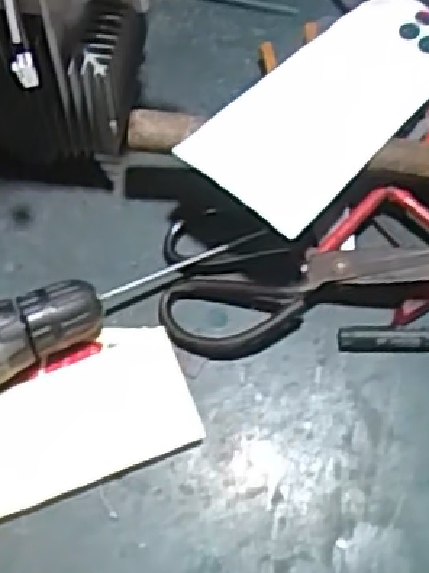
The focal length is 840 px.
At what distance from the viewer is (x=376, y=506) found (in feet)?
1.693

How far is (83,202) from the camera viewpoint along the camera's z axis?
59.8 centimetres

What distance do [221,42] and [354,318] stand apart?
0.818 ft

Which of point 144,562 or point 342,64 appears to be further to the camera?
point 342,64

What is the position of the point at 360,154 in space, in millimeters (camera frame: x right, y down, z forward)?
(104, -94, 591)

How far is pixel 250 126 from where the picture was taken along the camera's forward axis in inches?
21.87

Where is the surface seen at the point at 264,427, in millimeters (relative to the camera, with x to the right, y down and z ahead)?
(32, 88, 536)

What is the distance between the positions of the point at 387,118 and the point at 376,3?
0.108 metres

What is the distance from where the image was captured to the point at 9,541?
1.664 feet

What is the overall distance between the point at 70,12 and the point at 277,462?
0.293 meters

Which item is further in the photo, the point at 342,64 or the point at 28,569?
the point at 342,64

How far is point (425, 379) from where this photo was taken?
54.8 cm

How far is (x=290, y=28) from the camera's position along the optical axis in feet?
2.167

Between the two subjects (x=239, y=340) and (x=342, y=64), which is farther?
(x=342, y=64)

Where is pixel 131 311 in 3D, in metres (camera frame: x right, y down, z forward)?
(-0.055, 0.016, 0.563)

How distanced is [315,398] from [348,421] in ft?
0.084

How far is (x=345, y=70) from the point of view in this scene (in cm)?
59.8

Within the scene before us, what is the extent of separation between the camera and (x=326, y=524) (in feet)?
1.683

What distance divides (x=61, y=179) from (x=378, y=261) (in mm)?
238

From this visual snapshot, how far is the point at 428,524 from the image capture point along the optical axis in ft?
1.681

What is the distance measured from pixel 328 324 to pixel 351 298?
0.024 meters
